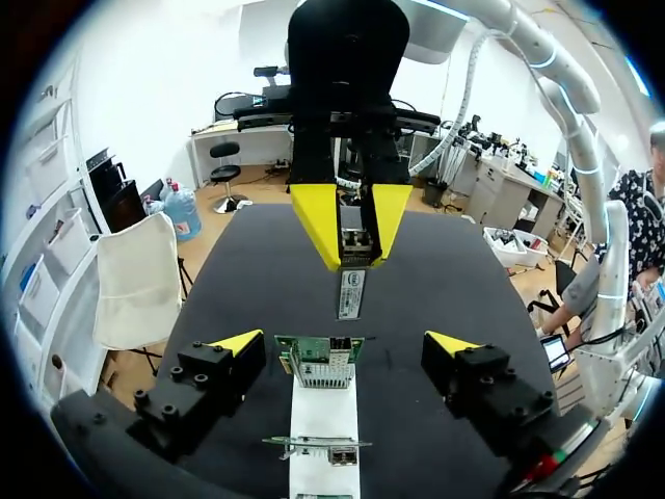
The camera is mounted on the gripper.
Check the photo: how much farther is pixel (194, 200) than pixel (329, 169)?
A. 0.805 meters
B. 1.378 meters
B. 1.378 meters
Which one's further back, pixel (354, 389) or pixel (246, 135)?
A. pixel (354, 389)
B. pixel (246, 135)
B. pixel (246, 135)
How far away does pixel (293, 429) sit from the point where this was shot?
A. 0.190 meters
B. 0.094 meters
A. 0.190 meters
Work out how far pixel (194, 200) is from pixel (246, 135).
A. 1.504 meters
B. 2.300 meters
C. 0.983 meters
A. 1.504 meters
Can you tell me whether pixel (327, 442) or pixel (306, 235) is closer to the camera?
A. pixel (306, 235)
B. pixel (327, 442)
B. pixel (327, 442)
